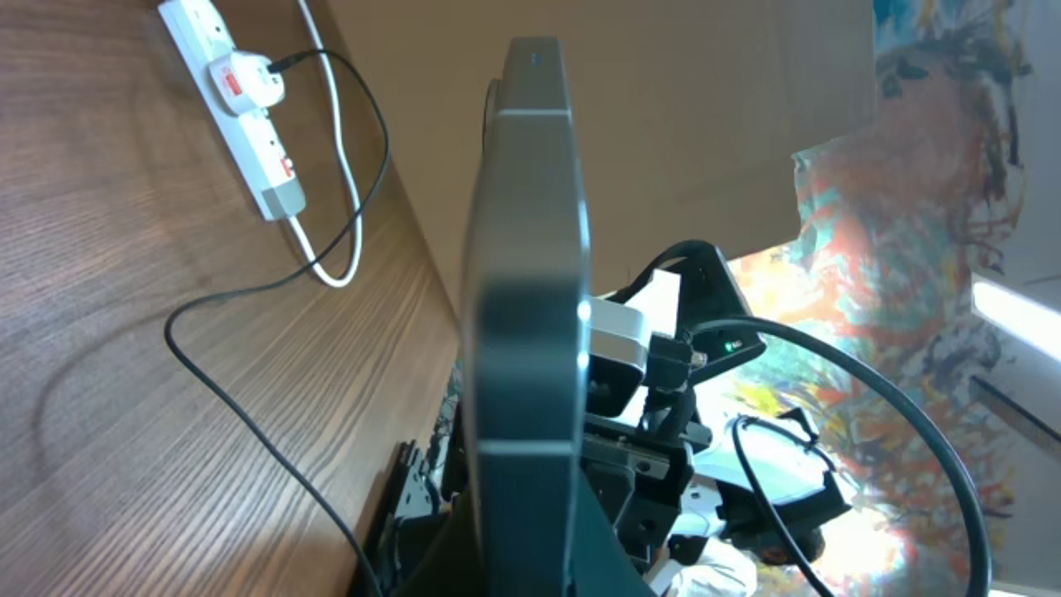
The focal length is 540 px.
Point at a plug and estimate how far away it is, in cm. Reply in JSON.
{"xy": [249, 85], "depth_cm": 46.6}
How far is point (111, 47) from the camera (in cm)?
39.6
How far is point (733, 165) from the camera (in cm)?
89.9
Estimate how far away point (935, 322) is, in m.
2.478
